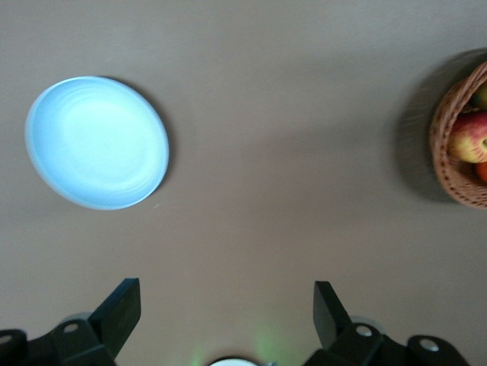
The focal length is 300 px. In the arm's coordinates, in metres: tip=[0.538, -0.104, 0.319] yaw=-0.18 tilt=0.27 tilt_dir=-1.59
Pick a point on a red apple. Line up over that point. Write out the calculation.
Red apple: at (467, 144)
Going straight down, the gripper lands at: (230, 154)
Error right in the image ≈ 0.329 m
Error up in the image ≈ 0.024 m
Image right, in the arm's axes = (cos(yaw), sin(yaw)) = (cos(-0.18), sin(-0.18)) = (0.984, -0.179)
Image up, in the arm's axes = (-sin(yaw), cos(yaw)) = (0.179, 0.984)
Move = error right × image right + error up × image up = 0.329 × (0.984, -0.179) + 0.024 × (0.179, 0.984) = (0.328, -0.035) m
Goal = tip + move = (0.538, -0.104) + (0.328, -0.035) = (0.866, -0.139) m
Distance to move = √(0.328² + (-0.035)²) = 0.330 m
Lined up before moving (within 0.02 m)? 0.330 ≥ 0.02, so no
